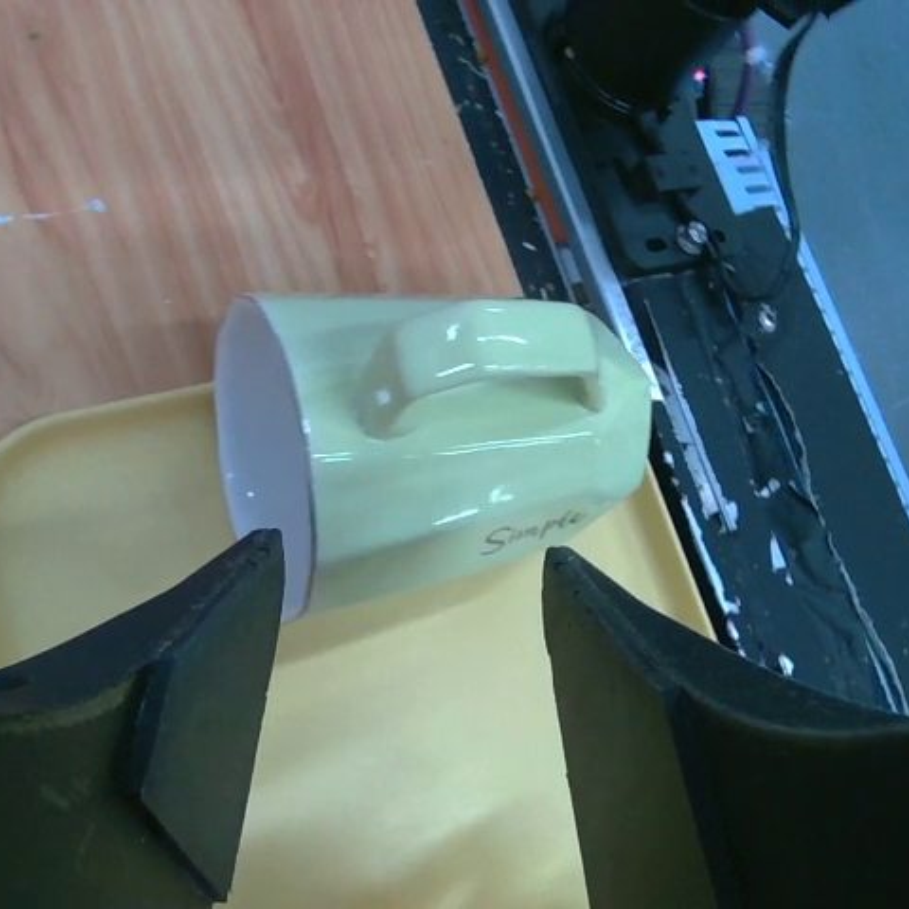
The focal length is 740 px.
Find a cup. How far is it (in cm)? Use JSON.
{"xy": [421, 444], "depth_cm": 16.5}
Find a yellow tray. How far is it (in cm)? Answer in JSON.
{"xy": [411, 790], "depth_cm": 22.4}
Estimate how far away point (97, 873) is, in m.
0.070
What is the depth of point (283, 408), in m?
0.164
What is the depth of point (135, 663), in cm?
8.0
